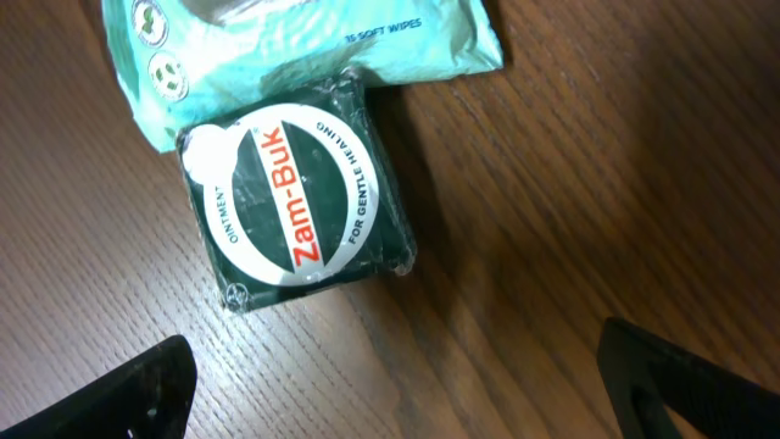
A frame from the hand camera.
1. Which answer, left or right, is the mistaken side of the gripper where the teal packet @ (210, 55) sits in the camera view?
Right
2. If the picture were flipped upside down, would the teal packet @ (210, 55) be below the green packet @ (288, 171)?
Yes
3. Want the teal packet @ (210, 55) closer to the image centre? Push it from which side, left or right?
Left
